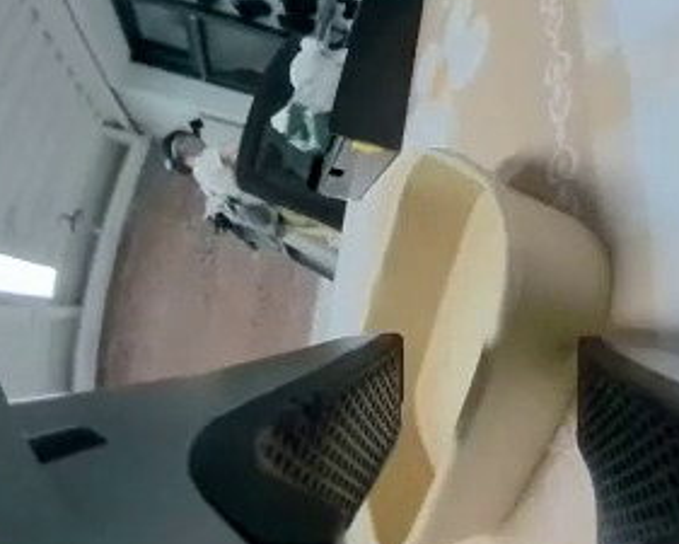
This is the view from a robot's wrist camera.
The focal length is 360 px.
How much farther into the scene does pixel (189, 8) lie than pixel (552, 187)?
249.5 centimetres

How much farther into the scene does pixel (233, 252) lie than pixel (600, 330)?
501.8 centimetres

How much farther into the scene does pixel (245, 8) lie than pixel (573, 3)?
244.7 centimetres

